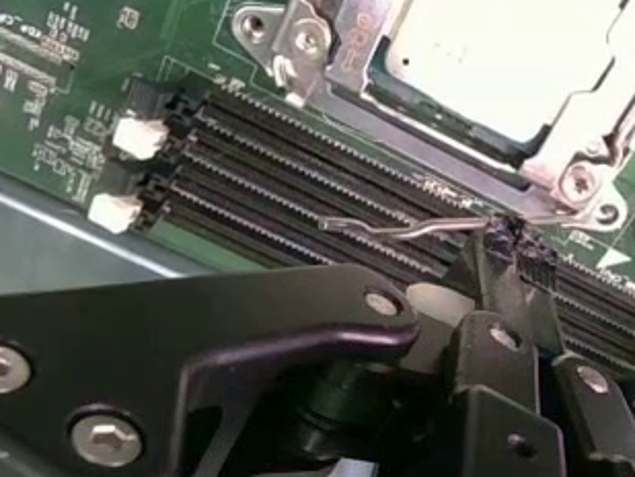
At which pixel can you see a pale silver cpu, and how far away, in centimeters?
(508,13), 17.2 centimeters

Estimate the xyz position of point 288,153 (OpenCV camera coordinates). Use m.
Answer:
(-0.006, -0.020, 0.201)

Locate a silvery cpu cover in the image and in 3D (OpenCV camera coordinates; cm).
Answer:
[609, 169], at (6.8, -1.6, 18.5)

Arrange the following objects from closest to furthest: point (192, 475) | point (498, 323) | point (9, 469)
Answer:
point (9, 469)
point (192, 475)
point (498, 323)

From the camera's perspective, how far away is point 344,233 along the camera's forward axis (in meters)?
0.21

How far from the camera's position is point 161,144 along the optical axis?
0.19 metres

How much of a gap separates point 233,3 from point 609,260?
0.357 ft

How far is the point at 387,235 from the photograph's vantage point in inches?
8.12

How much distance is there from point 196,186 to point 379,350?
112 millimetres

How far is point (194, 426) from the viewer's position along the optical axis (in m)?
0.09

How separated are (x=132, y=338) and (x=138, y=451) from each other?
0.02 meters

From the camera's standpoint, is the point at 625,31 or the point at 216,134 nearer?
the point at 625,31

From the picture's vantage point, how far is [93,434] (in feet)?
0.24

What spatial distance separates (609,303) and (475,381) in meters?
0.12

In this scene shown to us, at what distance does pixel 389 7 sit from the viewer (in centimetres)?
17.6

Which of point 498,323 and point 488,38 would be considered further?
point 488,38

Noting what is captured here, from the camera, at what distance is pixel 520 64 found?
176mm

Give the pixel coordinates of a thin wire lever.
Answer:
[451,223]

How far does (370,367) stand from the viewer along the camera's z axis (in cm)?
10.5

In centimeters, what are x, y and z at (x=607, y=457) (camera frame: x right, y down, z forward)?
(3.7, 2.8, 9.8)

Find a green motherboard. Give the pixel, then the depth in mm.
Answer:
(50, 64), 203 mm
